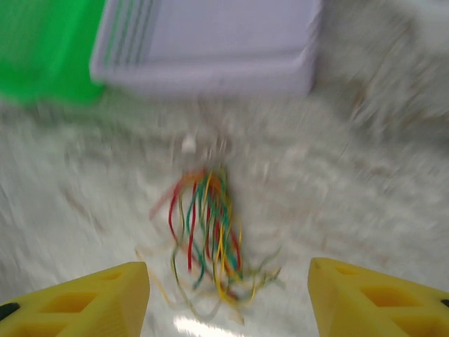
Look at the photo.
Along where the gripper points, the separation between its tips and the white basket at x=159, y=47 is 36.2 cm.
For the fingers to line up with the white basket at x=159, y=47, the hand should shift 9.5 cm to the left.
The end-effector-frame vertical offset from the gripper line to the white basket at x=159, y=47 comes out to 6.3 cm up.
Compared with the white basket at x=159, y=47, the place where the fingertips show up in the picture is lower.
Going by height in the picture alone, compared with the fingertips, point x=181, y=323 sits lower.
